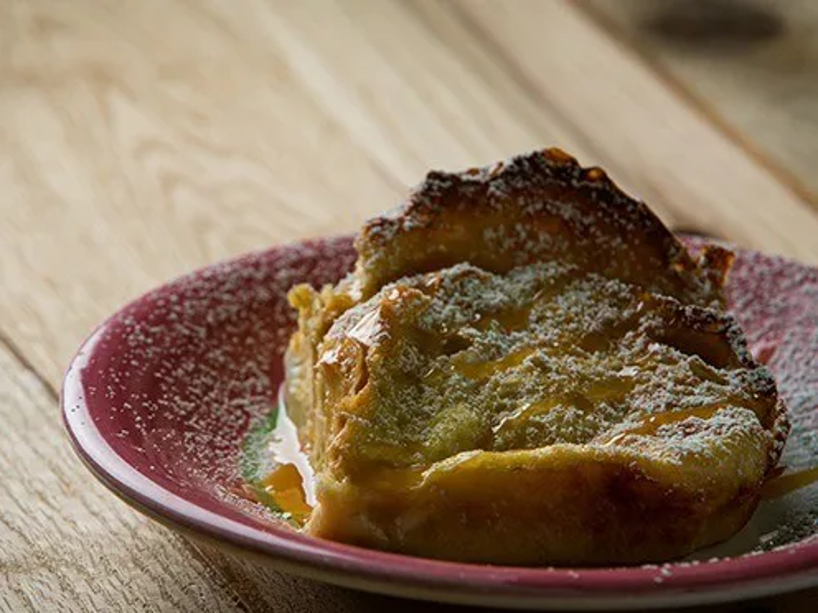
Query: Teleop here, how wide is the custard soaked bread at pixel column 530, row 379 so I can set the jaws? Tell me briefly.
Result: About 11.7cm.
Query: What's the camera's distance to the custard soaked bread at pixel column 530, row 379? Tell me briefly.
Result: Roughly 58.3cm from the viewpoint.
